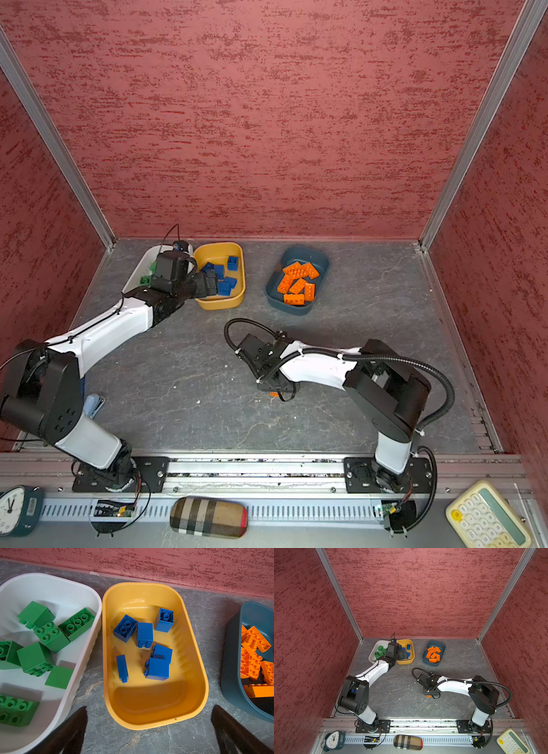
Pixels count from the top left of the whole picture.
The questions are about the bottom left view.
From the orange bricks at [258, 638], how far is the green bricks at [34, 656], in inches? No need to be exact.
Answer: 20
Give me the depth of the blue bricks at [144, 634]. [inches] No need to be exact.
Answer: 10
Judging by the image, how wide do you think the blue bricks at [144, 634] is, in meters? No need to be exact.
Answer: 0.03
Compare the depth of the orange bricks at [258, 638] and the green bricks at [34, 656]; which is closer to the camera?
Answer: green bricks
